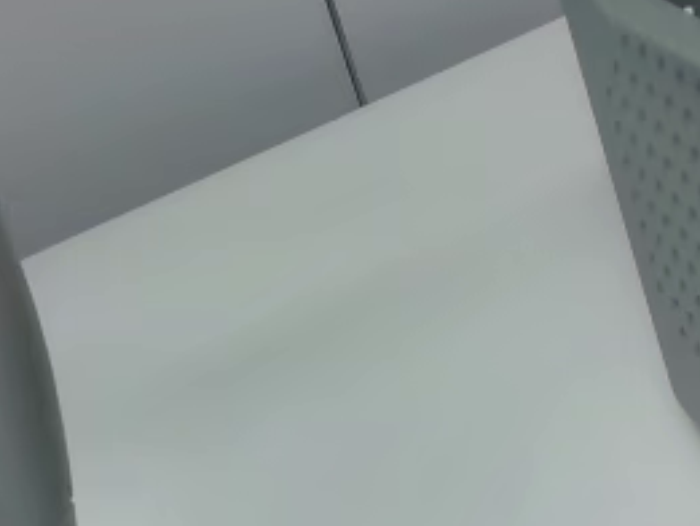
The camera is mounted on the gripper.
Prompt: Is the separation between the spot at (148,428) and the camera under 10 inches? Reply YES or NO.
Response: NO.

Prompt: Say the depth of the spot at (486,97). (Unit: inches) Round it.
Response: 29 inches.

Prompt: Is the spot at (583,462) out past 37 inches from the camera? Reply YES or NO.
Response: NO.

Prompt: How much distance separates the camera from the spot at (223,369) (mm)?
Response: 614 millimeters.

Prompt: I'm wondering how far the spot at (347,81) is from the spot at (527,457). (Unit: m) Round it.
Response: 0.37 meters.

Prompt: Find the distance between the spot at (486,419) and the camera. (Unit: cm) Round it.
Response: 53 centimeters.

